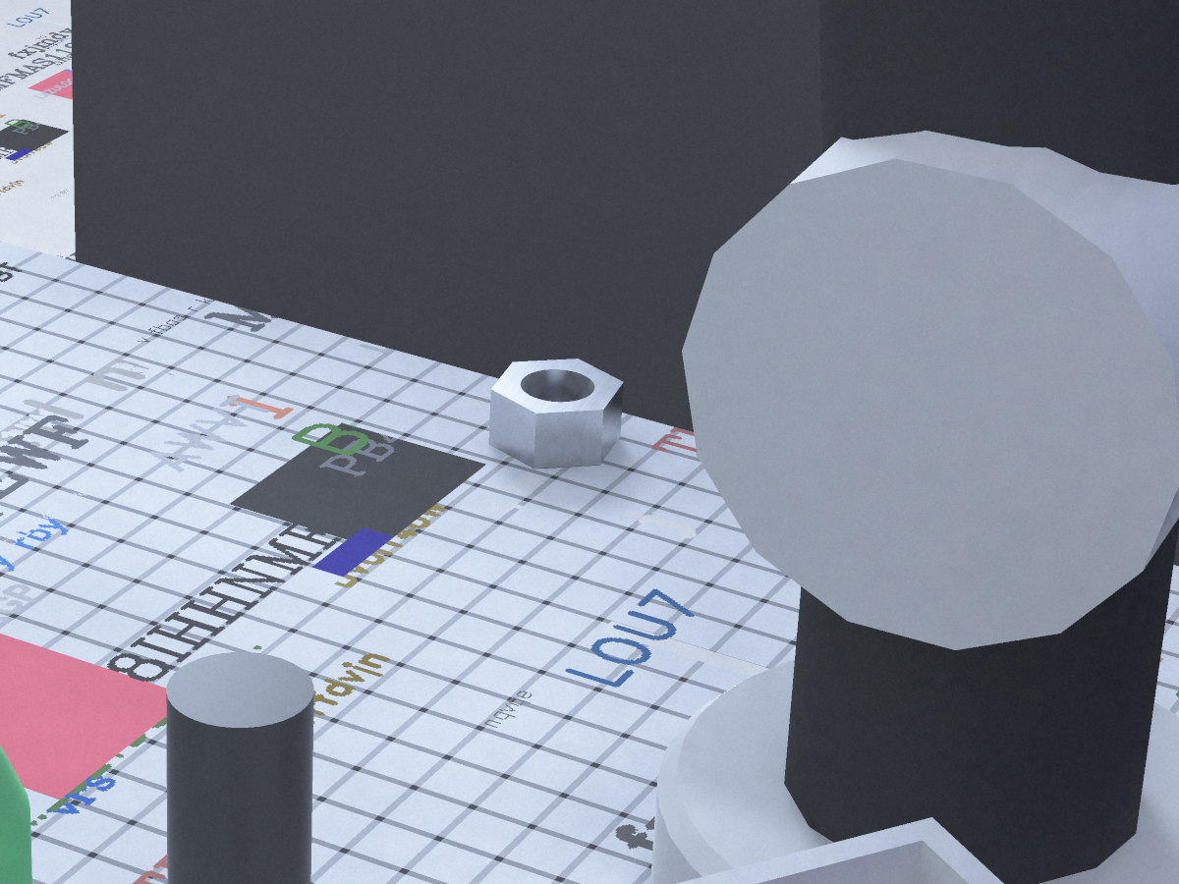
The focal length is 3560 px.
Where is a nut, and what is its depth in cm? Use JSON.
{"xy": [555, 414], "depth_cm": 95.6}
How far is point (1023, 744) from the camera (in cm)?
71.4
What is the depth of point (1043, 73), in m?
0.652
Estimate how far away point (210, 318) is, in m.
1.039
